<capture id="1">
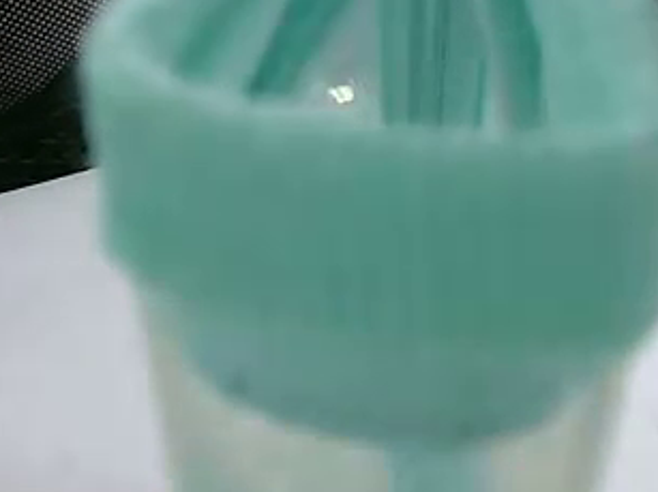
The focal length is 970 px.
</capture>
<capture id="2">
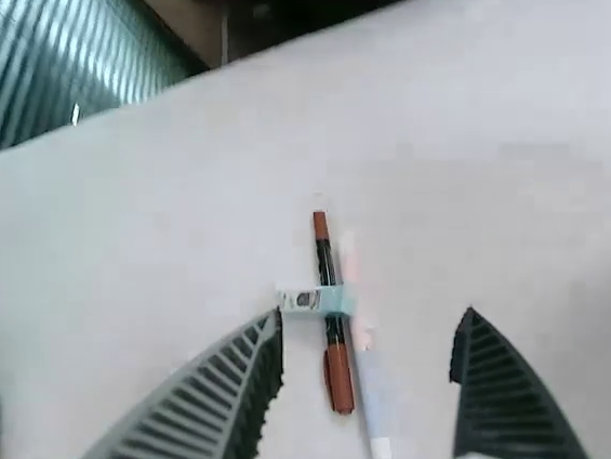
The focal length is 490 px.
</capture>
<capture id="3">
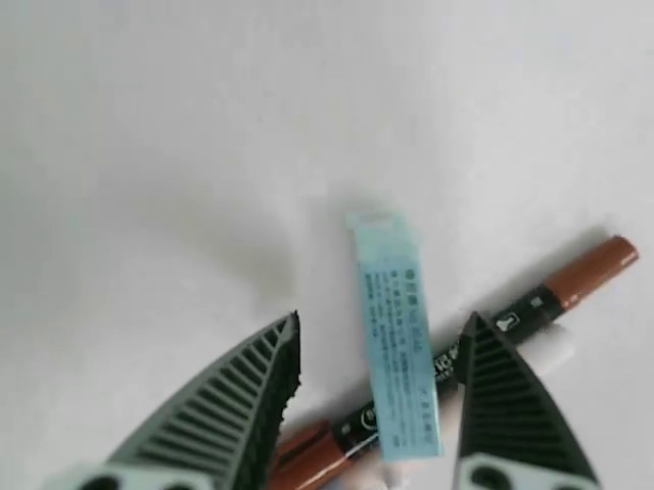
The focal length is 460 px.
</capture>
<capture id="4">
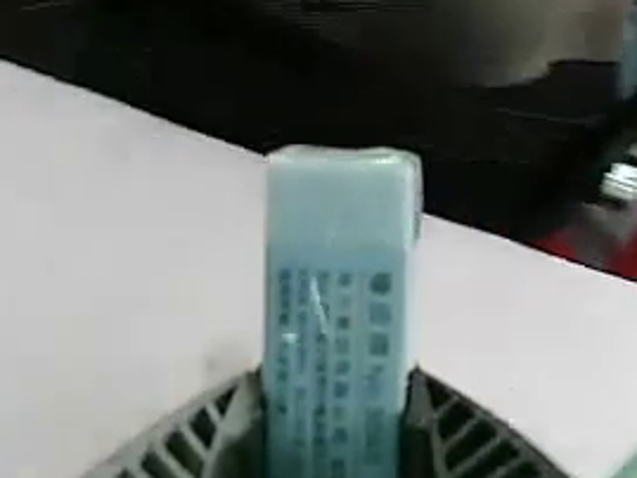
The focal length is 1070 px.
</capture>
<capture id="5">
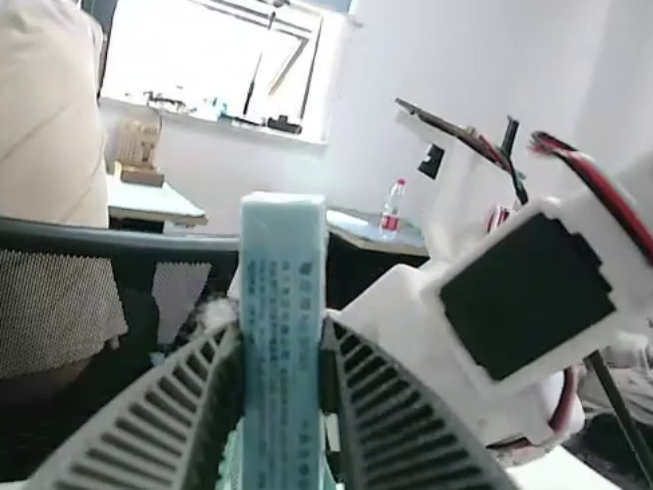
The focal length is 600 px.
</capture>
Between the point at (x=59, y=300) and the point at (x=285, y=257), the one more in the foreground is the point at (x=285, y=257).
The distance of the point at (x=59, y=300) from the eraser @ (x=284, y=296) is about 53.8 centimetres.
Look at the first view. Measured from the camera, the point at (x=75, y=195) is 40.7 centimetres away.
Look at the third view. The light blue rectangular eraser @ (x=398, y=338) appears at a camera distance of 13.7 centimetres.
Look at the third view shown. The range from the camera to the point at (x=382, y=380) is 13.9 centimetres.
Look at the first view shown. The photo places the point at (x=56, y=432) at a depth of 30.7 centimetres.
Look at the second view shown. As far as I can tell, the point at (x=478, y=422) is 8.8 centimetres from the camera.
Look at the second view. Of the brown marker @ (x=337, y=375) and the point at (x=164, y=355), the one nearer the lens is the brown marker @ (x=337, y=375).
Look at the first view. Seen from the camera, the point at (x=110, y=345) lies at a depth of 33.6 centimetres.
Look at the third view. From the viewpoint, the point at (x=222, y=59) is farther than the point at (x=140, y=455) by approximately 4.5 centimetres.
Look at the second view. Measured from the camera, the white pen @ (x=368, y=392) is 29.2 centimetres away.
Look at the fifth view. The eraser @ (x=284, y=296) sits 12.7 centimetres from the camera.
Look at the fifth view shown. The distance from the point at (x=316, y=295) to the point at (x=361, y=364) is 2.0 centimetres.
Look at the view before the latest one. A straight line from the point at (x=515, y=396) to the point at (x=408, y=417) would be 39.7 centimetres long.
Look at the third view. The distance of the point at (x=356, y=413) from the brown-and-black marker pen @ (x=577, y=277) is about 8.5 centimetres.
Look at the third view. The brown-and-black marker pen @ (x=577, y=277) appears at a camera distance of 14.9 centimetres.
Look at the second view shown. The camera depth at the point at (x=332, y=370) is 30.4 centimetres.
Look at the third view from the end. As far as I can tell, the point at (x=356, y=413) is 15.8 centimetres from the camera.
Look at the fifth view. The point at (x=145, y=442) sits 9.3 centimetres from the camera.
